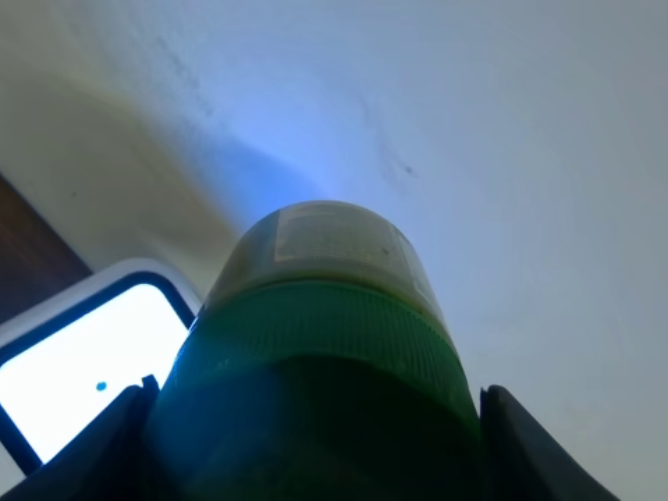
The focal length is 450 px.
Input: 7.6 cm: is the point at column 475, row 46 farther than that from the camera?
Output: Yes.
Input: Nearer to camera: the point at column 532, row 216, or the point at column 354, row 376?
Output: The point at column 354, row 376.
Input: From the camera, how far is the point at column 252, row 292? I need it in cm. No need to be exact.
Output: 8 cm.
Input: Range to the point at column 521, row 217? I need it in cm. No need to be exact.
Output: 19 cm.
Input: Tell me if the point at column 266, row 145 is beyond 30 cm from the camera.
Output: No.
